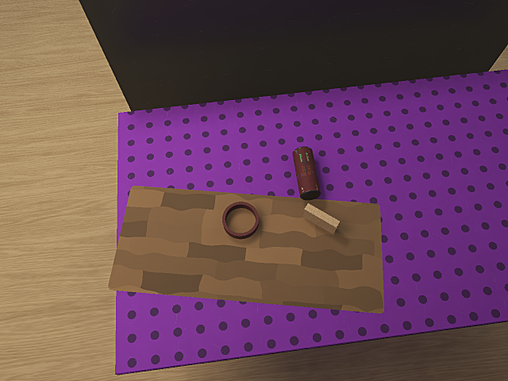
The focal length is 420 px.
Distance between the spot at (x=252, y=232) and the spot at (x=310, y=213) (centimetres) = 15.0
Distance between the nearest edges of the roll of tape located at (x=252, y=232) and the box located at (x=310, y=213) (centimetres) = 11.1
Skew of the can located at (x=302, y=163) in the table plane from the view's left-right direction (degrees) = 83
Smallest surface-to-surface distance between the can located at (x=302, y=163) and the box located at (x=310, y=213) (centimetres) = 2.6
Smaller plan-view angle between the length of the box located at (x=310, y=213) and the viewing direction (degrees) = 55
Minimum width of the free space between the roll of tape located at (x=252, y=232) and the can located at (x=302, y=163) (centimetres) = 11.5
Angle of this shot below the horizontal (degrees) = 65
